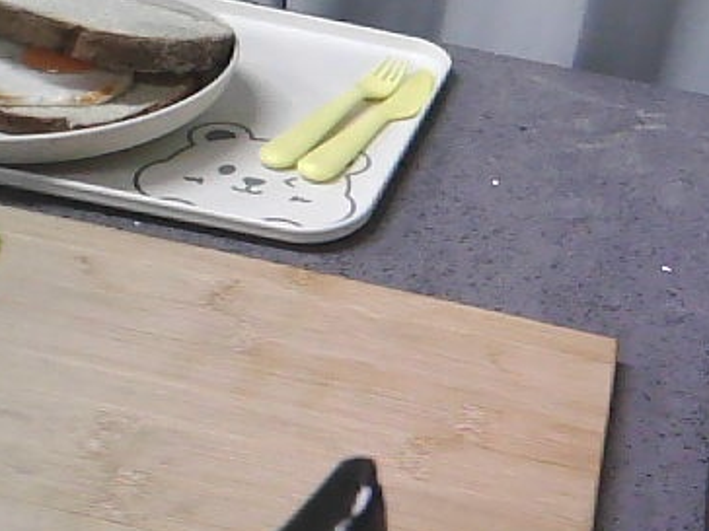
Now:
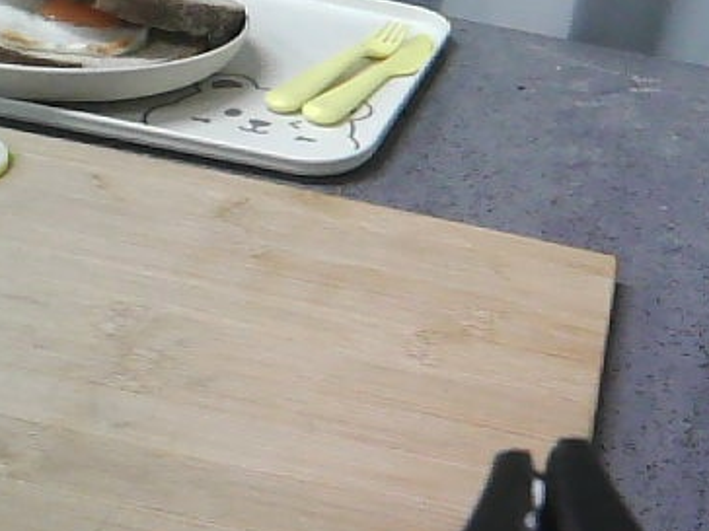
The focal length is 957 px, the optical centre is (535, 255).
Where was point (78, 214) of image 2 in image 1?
[65, 306]
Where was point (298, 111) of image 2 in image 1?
[294, 167]
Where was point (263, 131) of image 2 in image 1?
[258, 191]
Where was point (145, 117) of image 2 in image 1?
[136, 178]
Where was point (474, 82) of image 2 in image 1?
[474, 123]
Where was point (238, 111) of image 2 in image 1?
[232, 168]
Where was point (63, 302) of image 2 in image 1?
[47, 414]
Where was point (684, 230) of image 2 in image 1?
[687, 296]
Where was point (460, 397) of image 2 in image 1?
[453, 519]
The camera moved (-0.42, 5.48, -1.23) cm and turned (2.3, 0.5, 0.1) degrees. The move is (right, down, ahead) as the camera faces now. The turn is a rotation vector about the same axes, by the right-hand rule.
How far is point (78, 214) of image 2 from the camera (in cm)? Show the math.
Match in image 1: (65, 306)
Lens distortion: small
Corrected for the turn = (65, 306) rotated by (-2.3, -0.5, -0.1) degrees = (53, 346)
Parallax in y = 346 - 214 = 132 px
Pixels from centre = 346 - 255 = 91 px
Depth = (focal length × move down - pixels from centre × move ahead) / parallax = (957 × 5.48 - 91 × (-1.23)) / 132 = (5244.36 - (-111.93)) / 132 = 5356.29 / 132 = 40.6 cm
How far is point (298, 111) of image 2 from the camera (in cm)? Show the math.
Match in image 1: (294, 167)
Lens distortion: small
Corrected for the turn = (294, 167) rotated by (-2.3, -0.5, -0.1) degrees = (286, 206)
Parallax in y = 206 - 111 = 95 px
Pixels from centre = 206 - 255 = -49 px
Depth = (focal length × move down - pixels from centre × move ahead) / parallax = (957 × 5.48 - (-49) × (-1.23)) / 95 = (5244.36 - 60.27) / 95 = 5184.09 / 95 = 54.6 cm
